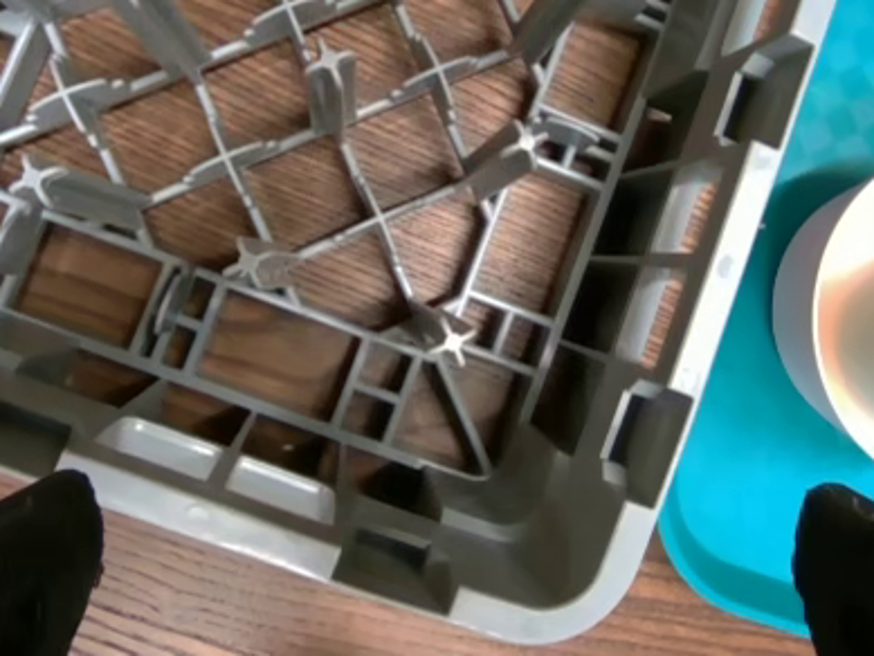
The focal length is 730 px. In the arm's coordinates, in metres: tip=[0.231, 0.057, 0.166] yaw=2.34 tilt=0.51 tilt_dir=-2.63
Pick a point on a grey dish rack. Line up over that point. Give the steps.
Grey dish rack: at (293, 185)
Spot straight below the gripper: (379, 362)
Offset right in the picture ~ -0.032 m
Offset up in the picture ~ 0.063 m
Picture right, in the arm's axes = (cos(yaw), sin(yaw)) = (cos(2.34), sin(2.34)) = (-0.696, 0.718)
Picture up, in the arm's axes = (-sin(yaw), cos(yaw)) = (-0.718, -0.696)
Move = offset right * picture right + offset up * picture up = -0.032 * (-0.696, 0.718) + 0.063 * (-0.718, -0.696) = (-0.023, -0.067) m
Goal = tip + move = (0.231, 0.057) + (-0.023, -0.067) = (0.208, -0.010) m
Distance to move = sqrt((-0.023)**2 + (-0.067)**2) = 0.071 m
Lined up before the move (within 0.02 m)? 0.071 >= 0.02, so no
